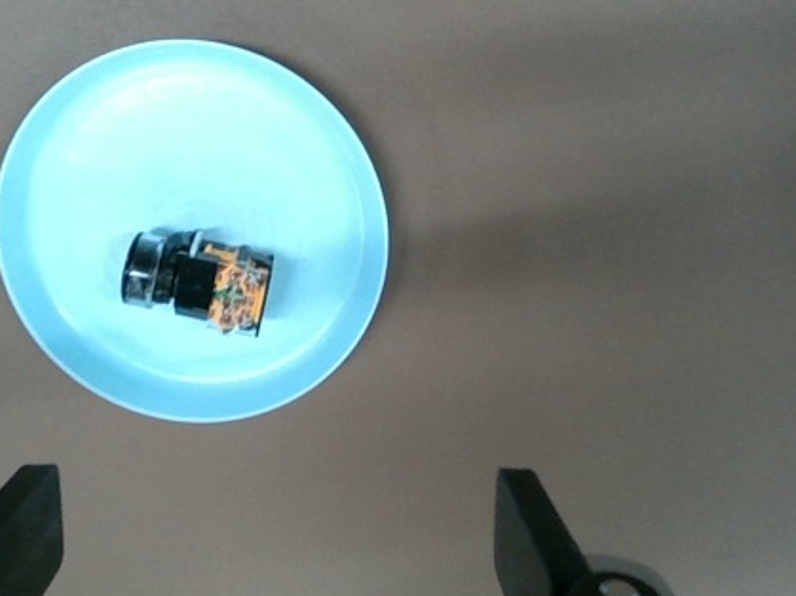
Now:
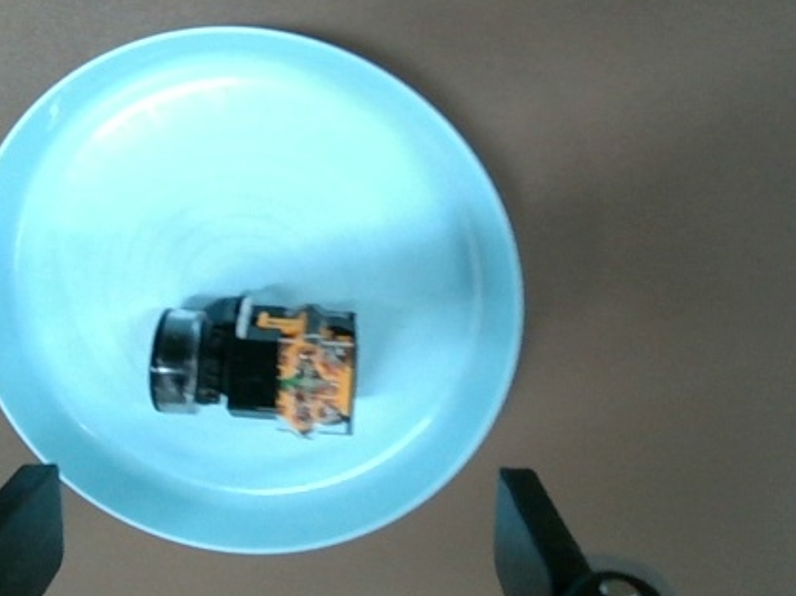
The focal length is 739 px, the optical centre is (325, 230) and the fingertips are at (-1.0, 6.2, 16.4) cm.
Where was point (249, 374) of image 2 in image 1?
[193, 283]
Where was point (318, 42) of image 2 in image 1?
[274, 63]
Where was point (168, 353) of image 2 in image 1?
[138, 262]
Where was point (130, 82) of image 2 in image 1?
[136, 69]
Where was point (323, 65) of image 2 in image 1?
[277, 79]
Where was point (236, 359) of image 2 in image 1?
[186, 272]
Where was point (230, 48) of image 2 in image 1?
[211, 56]
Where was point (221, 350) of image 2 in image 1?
[176, 264]
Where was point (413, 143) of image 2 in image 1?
[332, 143]
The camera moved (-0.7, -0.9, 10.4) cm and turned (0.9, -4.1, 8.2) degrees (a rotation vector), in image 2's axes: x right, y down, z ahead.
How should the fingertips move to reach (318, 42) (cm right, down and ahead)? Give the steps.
Match in image 1: (274, 63)
Lens distortion: small
Corrected for the turn = (274, 63) rotated by (-0.9, 4.1, -8.2) degrees = (305, 81)
Shift in y = 81 - 42 = 39 px
Pixels from centre = 81 - 230 = -149 px
Depth = (focal length × move down - pixels from centre × move ahead) / shift = (739 × (-0.9) - (-149) × 10.4) / 39 = (-665.1 - (-1549.6)) / 39 = 884.5 / 39 = 22.7 cm
Right of the camera = (x - centre x) × depth / focal length = (318 - 325) × 22.7 / 739 = -0.2 cm
Down from the camera = (y - centre y) × depth / focal length = (42 - 230) × 22.7 / 739 = -5.8 cm
From the fingertips = (right, down, depth) - fingertips = (-0.2, -5.8, 22.7) - (-1.0, 6.2, 16.4) = (0.8, -12.0, 6.3) cm
Between the fingers? no
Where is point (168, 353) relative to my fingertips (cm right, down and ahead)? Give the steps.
Match in image 1: (138, 262)
Lens distortion: small
Corrected for the turn = (138, 262) rotated by (-0.9, 4.1, -8.2) degrees = (200, 295)
Shift in y = 295 - 353 = -58 px
Pixels from centre = 295 - 230 = 65 px
Depth = (focal length × move down - pixels from centre × move ahead) / shift = (739 × (-0.9) - 65 × 10.4) / (-58) = (-665.1 - 676) / (-58) = -1341.1 / (-58) = 23.1 cm
Right of the camera = (x - centre x) × depth / focal length = (168 - 325) × 23.1 / 739 = -4.9 cm
Down from the camera = (y - centre y) × depth / focal length = (353 - 230) × 23.1 / 739 = 3.8 cm
From the fingertips = (right, down, depth) - fingertips = (-4.9, 3.8, 23.1) - (-1.0, 6.2, 16.4) = (-3.9, -2.4, 6.7) cm
Between the fingers? no
